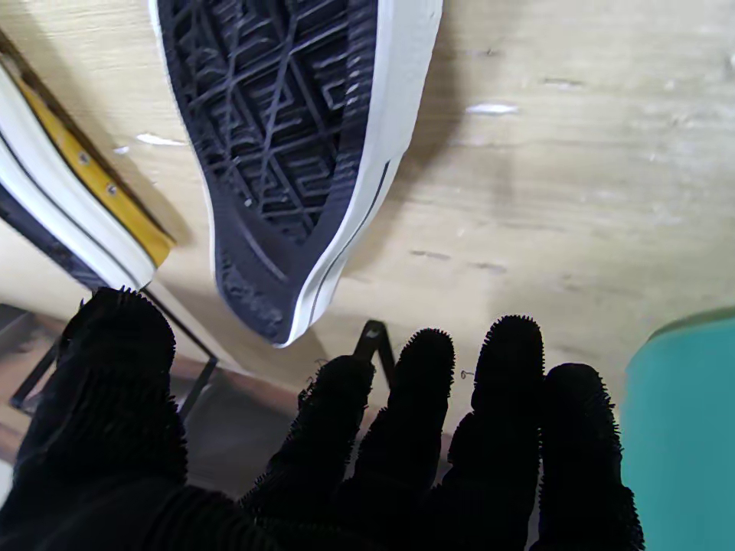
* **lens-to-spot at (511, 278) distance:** 22.3 cm
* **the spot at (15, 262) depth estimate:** 54.2 cm
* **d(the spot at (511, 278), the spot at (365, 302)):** 10.6 cm
